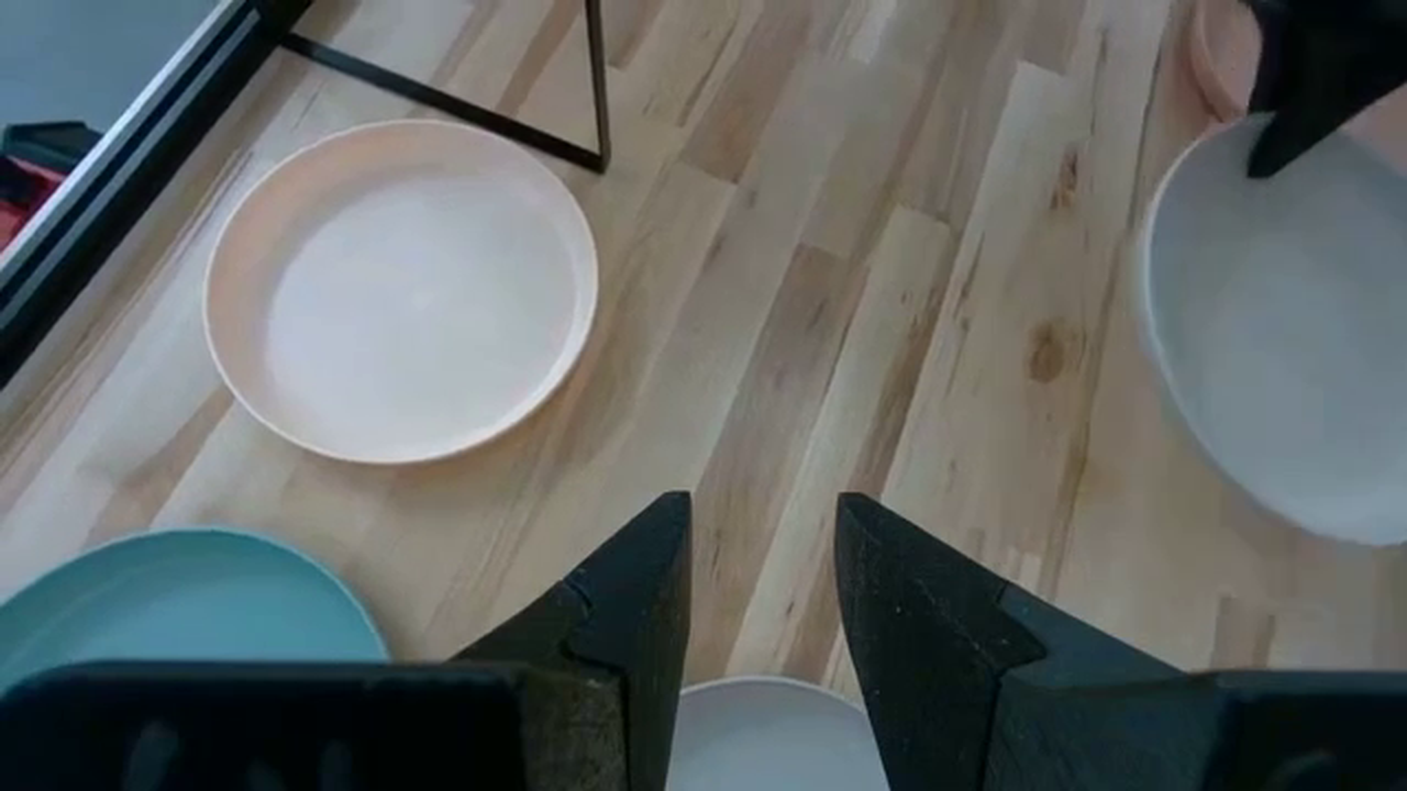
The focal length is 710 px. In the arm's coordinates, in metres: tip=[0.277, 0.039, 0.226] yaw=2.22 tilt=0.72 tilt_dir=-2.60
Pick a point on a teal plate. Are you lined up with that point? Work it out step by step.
Teal plate: pixel (179, 605)
Going straight down, the gripper lands at: (684, 624)
Gap right in the picture ≈ -0.223 m
Gap up in the picture ≈ 0.004 m
Picture right, in the arm's axes = (cos(yaw), sin(yaw)) = (cos(2.22), sin(2.22)) = (-0.605, 0.797)
Picture up, in the arm's axes = (-sin(yaw), cos(yaw)) = (-0.797, -0.605)
Move = gap right × picture right + gap up × picture up = -0.223 × (-0.605, 0.797) + 0.004 × (-0.797, -0.605) = (0.132, -0.180) m
Goal = tip + move = (0.277, 0.039) + (0.132, -0.180) = (0.409, -0.141) m
Distance to move = √(0.132² + (-0.180)²) = 0.223 m
Lined up (within 0.02 m)? 0.223 ≥ 0.02, so no
